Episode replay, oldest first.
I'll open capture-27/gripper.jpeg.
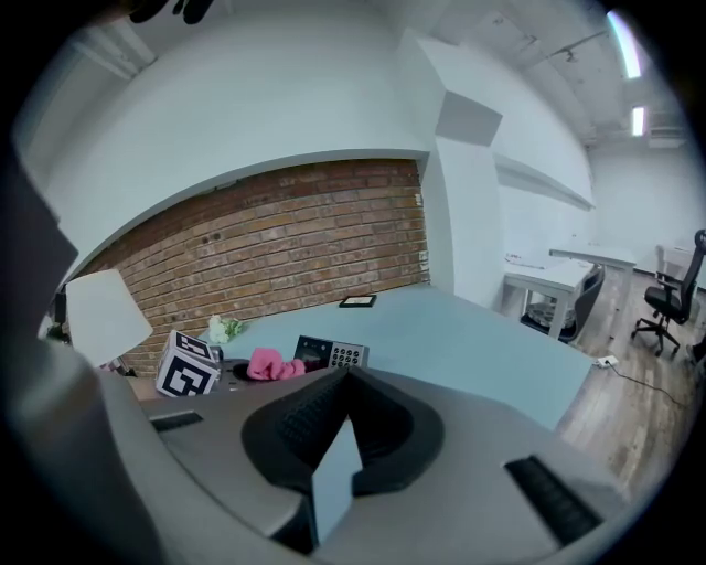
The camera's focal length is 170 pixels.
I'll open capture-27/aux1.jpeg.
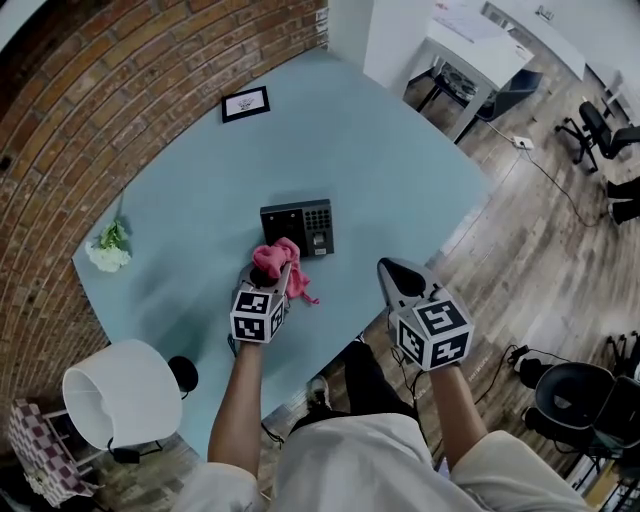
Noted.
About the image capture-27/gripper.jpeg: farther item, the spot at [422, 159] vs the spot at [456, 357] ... spot at [422, 159]
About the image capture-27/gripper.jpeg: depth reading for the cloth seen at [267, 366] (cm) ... 22.0
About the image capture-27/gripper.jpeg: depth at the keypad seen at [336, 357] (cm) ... 28.4
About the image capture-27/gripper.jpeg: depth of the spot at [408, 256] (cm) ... 82.9
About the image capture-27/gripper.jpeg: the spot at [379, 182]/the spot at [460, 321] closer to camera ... spot at [460, 321]
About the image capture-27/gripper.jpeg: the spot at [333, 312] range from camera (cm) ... 68.1
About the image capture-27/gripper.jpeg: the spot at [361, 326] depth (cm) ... 54.7
